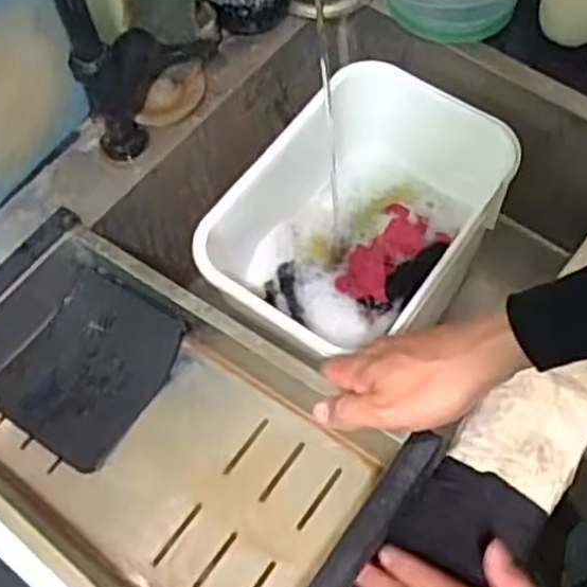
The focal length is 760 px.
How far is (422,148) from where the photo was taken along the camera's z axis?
755 millimetres

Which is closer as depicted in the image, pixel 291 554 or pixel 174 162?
pixel 291 554

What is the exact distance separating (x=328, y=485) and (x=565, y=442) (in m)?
0.177

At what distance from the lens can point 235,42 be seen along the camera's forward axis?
0.732m

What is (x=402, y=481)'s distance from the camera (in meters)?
0.464

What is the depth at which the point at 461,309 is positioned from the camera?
99.9 centimetres

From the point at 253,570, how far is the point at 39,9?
1.338ft

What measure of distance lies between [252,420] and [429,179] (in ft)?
1.142

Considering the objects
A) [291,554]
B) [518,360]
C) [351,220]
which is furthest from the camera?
[351,220]

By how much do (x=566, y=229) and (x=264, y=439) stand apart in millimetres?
438

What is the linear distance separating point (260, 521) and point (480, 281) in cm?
55.6

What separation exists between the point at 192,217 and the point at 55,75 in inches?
8.23

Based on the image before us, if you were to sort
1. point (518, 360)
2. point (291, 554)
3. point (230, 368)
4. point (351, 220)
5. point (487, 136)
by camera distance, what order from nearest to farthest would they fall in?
point (518, 360), point (291, 554), point (230, 368), point (487, 136), point (351, 220)

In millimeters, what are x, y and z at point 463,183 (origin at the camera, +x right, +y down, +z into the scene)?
(173, -112, 761)

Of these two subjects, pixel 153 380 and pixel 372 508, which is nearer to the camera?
pixel 372 508

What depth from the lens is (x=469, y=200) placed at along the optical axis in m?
0.781

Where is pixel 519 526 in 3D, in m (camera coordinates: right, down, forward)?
(0.157, 0.160, 0.529)

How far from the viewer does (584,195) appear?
2.480 feet

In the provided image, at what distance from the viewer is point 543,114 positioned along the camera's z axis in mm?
695

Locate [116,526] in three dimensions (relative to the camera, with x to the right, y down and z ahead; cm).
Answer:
(-12.1, 16.0, 55.1)

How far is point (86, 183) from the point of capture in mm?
671

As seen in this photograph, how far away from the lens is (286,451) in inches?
21.86

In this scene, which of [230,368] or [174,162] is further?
[174,162]
